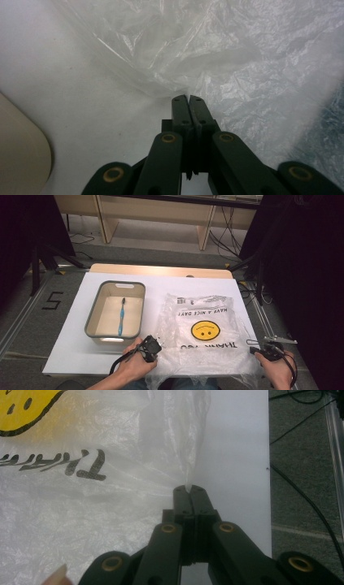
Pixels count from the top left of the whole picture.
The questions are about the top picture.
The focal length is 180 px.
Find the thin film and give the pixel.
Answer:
[162,76]

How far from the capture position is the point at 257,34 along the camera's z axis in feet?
0.38

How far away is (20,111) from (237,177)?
13.7 cm

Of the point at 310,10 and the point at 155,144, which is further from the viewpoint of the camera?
the point at 310,10

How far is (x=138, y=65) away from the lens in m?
0.12

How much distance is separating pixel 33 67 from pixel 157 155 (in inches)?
4.58

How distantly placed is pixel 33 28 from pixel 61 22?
2.0cm

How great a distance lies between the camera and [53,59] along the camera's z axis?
0.12 meters

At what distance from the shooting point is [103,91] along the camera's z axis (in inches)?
4.60

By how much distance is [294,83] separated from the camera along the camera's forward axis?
11.5 cm

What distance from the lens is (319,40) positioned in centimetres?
11.6

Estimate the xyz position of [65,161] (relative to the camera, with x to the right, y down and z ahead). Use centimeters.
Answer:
(-6.9, 4.2, 11.3)

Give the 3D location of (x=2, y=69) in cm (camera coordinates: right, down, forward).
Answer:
(-11.8, -2.0, 12.2)

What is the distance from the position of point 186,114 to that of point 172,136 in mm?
17

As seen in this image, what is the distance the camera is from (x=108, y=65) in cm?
11.8

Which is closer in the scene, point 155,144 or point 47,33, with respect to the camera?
point 155,144

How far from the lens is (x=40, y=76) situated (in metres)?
0.12
